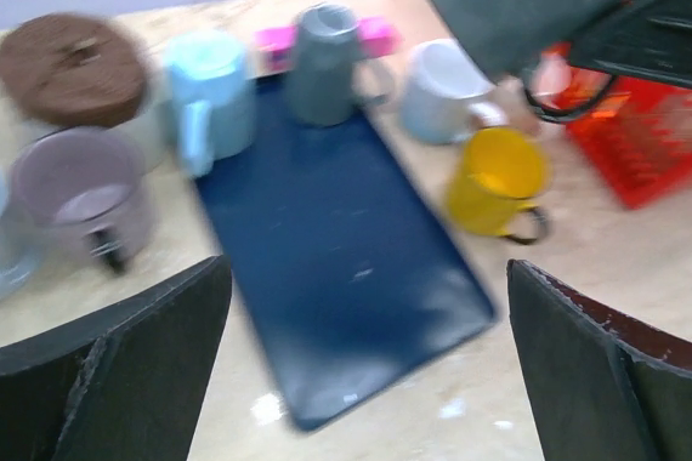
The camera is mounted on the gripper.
To find the light blue mug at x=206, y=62 in a copy of this photo rotated 180 degrees, should you look on the right or left?
right
The light blue mug would fall on which page of a book spread, right or left, if the image is printed mirrored?
right
